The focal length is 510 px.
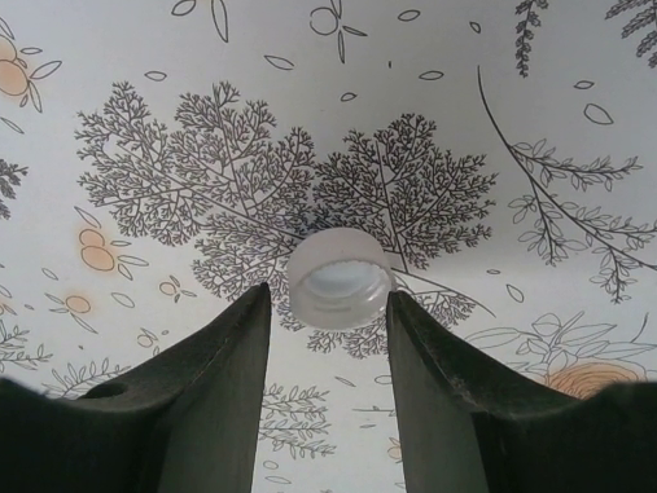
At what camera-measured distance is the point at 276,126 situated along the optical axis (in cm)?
13.7

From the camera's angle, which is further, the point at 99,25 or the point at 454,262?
the point at 454,262

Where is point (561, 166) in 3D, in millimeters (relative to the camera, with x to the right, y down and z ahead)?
(63, -22, 136)

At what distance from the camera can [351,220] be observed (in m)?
0.15

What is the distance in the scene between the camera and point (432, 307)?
0.546ft

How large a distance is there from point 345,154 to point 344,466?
143 millimetres

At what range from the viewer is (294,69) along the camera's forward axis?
12.8 centimetres

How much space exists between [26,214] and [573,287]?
17.3 cm

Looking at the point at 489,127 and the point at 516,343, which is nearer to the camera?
the point at 489,127

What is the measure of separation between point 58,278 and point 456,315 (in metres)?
0.14

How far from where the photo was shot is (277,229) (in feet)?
0.51

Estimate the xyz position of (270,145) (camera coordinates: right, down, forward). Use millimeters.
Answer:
(-16, -28, 140)

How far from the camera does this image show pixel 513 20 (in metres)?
0.12

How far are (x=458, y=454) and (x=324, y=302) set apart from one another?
96 mm

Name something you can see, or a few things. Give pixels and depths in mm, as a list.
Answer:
- loose cap (340, 276): 156 mm
- table (110, 27): 126 mm

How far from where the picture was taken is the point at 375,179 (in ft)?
0.47

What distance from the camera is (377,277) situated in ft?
0.51

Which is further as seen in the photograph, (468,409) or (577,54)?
(577,54)
